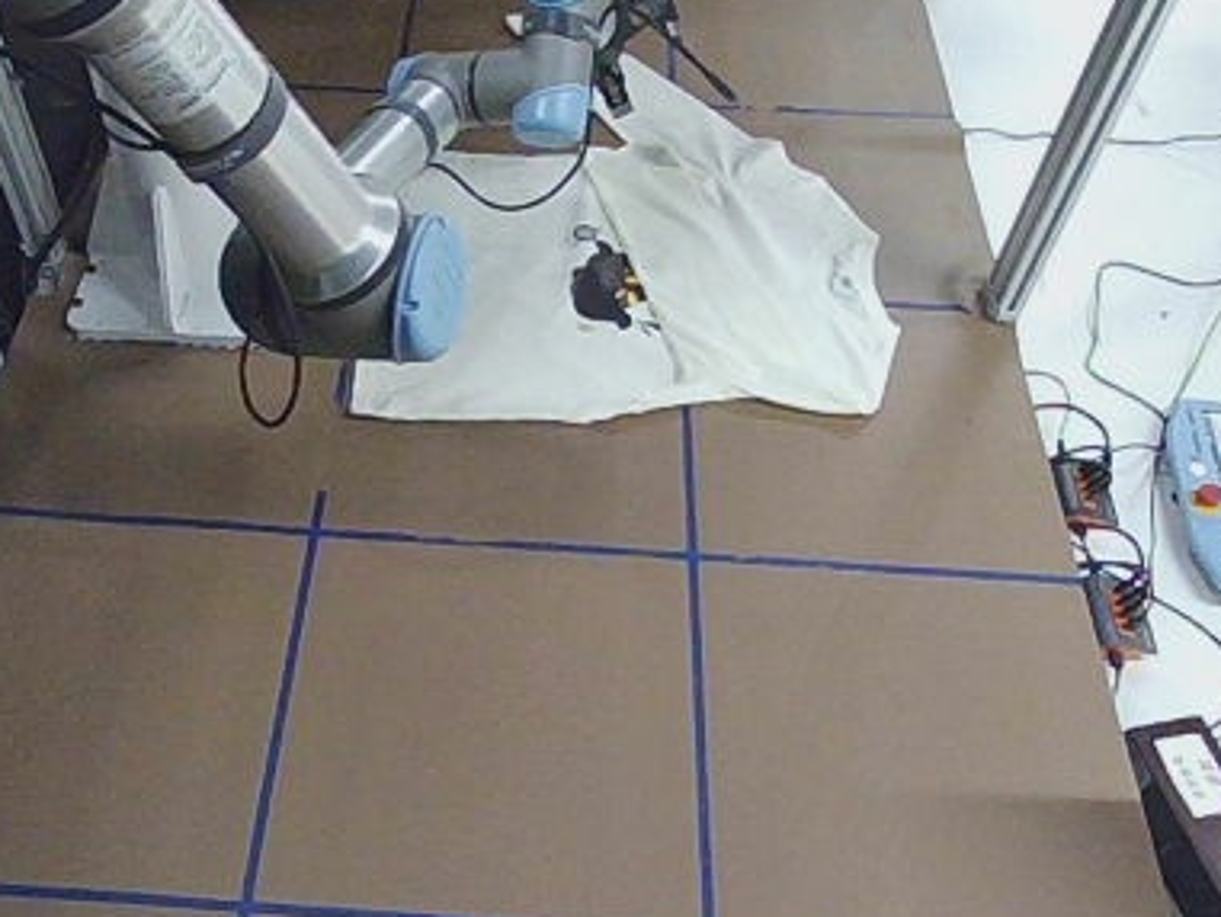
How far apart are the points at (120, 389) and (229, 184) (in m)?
0.634
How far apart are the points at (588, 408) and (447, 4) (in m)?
0.886
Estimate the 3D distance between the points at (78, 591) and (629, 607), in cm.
56.3
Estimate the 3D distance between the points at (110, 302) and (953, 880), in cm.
112.1
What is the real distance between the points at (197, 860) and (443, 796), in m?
0.226
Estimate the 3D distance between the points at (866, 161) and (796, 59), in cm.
25.9
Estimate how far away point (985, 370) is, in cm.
139.6
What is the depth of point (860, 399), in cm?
136.1
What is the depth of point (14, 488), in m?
1.284
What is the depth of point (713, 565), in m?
1.232
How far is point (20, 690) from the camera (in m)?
1.147
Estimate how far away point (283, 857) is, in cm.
104.8
